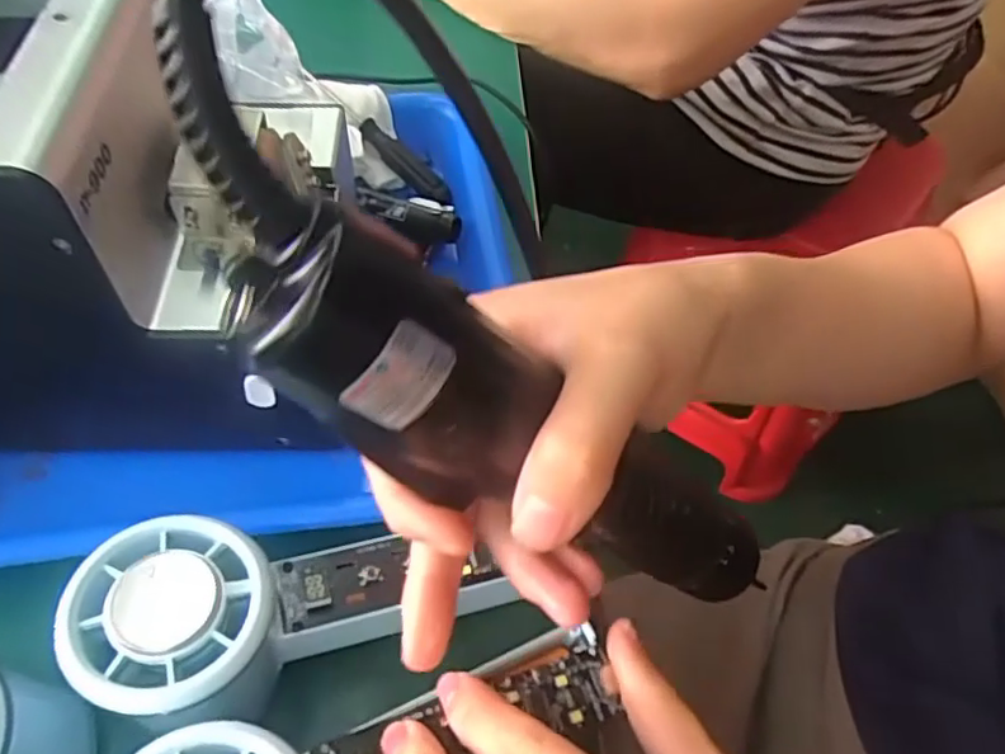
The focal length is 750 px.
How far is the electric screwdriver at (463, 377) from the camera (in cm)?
19.9
